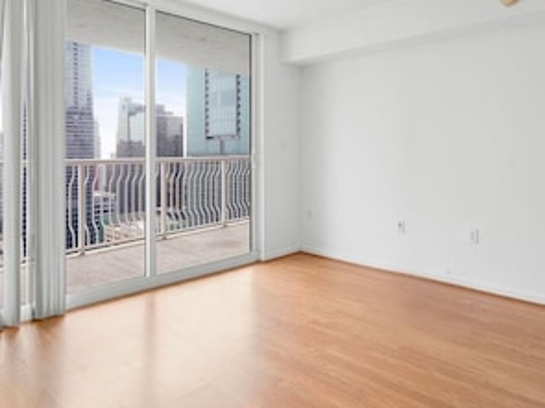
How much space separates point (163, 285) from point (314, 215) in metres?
1.97

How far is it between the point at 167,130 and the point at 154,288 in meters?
1.44

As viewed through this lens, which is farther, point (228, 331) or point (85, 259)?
point (85, 259)

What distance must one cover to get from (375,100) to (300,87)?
108cm

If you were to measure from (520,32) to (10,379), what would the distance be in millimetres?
4176

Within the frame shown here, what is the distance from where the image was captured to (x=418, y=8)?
12.0ft

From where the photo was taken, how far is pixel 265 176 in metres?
4.86

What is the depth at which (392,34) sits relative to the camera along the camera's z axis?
152 inches

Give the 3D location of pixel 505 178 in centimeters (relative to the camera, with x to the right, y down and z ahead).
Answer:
(192, -22, 364)

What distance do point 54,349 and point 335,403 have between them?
173 cm

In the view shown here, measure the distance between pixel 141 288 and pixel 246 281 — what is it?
0.93 meters

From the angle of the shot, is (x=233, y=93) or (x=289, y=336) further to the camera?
(x=233, y=93)

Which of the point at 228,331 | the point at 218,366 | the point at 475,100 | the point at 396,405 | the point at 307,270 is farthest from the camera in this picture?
the point at 307,270

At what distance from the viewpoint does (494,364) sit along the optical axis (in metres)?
2.53

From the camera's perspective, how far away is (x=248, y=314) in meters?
3.34

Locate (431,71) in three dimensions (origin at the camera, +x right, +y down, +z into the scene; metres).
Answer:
(1.47, -1.23, 4.02)

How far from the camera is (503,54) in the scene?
3.55 meters

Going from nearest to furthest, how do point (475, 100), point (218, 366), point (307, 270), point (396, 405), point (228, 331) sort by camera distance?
point (396, 405), point (218, 366), point (228, 331), point (475, 100), point (307, 270)

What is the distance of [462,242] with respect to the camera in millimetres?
3946

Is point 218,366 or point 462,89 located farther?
point 462,89

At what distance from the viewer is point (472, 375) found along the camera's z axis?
7.90 ft

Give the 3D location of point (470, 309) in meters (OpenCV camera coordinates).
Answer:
(1.50, 0.78, 3.41)

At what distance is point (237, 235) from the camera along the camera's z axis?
18.8 ft
